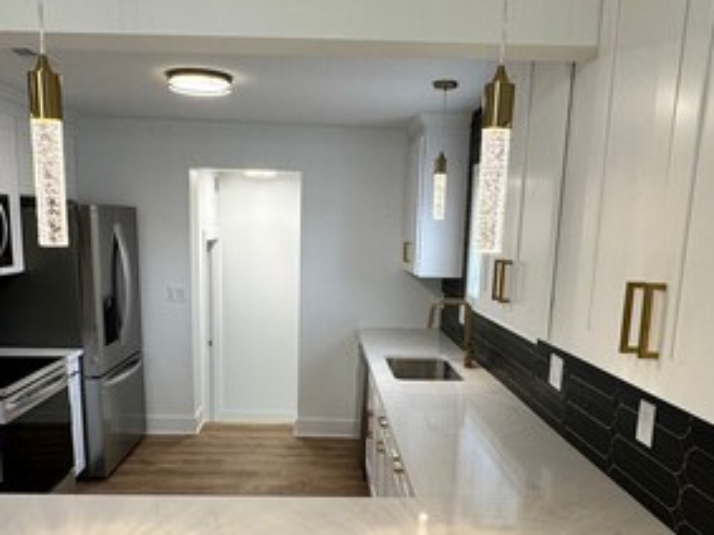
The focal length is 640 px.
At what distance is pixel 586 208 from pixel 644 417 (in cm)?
66

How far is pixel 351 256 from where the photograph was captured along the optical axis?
5005 millimetres

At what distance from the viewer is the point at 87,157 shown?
192 inches

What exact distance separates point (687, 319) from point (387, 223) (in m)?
3.95

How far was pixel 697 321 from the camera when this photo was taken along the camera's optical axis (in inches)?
41.7

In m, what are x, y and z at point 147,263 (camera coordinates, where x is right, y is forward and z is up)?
(-1.63, 4.96, -0.02)

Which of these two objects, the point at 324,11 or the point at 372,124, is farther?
the point at 372,124

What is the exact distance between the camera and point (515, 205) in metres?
2.14

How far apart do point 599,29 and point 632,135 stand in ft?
1.19

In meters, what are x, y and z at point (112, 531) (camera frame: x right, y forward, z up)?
(-0.60, 1.45, -0.65)

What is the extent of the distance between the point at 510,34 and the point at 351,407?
12.7 ft

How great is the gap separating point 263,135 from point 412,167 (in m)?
1.23

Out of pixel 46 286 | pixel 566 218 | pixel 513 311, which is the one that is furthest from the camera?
pixel 46 286

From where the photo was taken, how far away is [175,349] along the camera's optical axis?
502 cm

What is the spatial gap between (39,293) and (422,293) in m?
2.71

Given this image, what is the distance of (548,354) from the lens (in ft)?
8.35

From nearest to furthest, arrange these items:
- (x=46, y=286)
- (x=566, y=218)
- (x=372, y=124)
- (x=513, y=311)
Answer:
(x=566, y=218)
(x=513, y=311)
(x=46, y=286)
(x=372, y=124)

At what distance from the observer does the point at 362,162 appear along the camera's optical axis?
4975mm

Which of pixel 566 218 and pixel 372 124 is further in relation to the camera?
pixel 372 124

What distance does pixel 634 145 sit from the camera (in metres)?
1.35

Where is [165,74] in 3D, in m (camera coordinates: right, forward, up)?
(-1.00, 3.47, 0.96)

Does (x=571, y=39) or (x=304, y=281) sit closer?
(x=571, y=39)

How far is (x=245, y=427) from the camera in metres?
5.33
